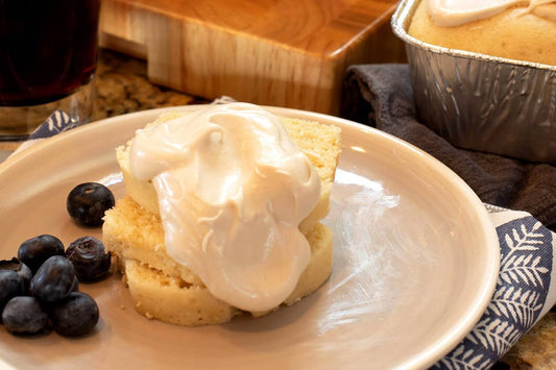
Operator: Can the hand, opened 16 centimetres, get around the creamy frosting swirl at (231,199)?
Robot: Yes
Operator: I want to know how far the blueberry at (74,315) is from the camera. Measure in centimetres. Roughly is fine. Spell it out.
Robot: Thirty-six centimetres
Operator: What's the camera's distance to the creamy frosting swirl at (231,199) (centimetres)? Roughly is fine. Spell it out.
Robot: Thirty-five centimetres
